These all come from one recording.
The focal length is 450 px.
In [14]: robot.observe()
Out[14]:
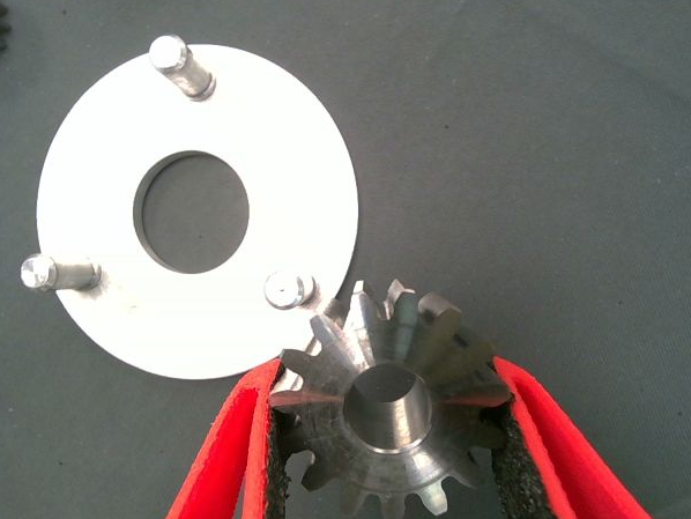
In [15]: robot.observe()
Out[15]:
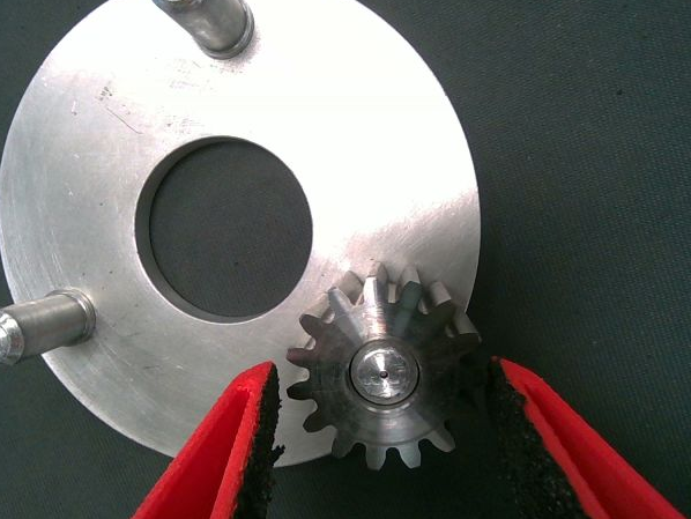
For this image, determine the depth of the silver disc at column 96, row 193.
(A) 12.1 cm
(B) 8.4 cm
(A) 12.1 cm
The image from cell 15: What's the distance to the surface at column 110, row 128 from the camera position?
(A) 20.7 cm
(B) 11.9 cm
(B) 11.9 cm
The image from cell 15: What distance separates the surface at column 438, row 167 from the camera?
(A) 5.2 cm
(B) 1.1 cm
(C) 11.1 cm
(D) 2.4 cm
(C) 11.1 cm
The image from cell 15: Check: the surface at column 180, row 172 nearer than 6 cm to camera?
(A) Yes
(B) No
(B) No
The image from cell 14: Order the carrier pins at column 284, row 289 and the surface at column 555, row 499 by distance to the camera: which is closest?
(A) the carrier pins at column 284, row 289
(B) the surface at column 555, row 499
(B) the surface at column 555, row 499
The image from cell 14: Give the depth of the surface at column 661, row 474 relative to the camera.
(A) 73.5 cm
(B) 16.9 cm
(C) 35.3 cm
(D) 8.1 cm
(B) 16.9 cm
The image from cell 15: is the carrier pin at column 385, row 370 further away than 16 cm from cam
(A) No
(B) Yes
(A) No
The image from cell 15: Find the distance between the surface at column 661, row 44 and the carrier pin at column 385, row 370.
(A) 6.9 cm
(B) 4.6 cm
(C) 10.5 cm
(C) 10.5 cm
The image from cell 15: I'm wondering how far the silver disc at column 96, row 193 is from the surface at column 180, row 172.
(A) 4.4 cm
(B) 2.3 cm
(B) 2.3 cm
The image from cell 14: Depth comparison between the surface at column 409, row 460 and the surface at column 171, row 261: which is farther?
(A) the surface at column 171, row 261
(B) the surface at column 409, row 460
(A) the surface at column 171, row 261
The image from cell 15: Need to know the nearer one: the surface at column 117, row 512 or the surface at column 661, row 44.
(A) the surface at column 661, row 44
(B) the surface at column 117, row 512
(A) the surface at column 661, row 44
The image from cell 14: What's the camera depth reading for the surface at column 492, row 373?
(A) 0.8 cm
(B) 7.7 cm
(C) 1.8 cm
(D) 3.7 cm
(B) 7.7 cm
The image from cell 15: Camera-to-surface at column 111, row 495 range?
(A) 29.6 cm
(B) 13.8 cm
(B) 13.8 cm
